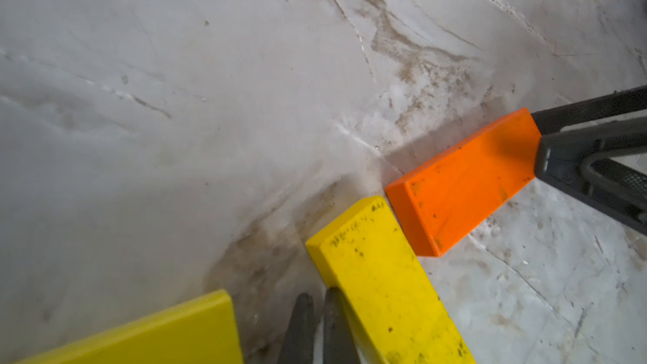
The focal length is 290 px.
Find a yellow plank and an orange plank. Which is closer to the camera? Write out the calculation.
Yellow plank: at (415, 350), depth ~ 9.2 cm
Orange plank: at (456, 189), depth ~ 11.6 cm
Comparison: 9.2 < 11.6
Answer: yellow plank
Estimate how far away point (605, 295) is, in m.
0.154
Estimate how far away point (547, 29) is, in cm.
19.8
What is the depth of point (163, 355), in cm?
7.0
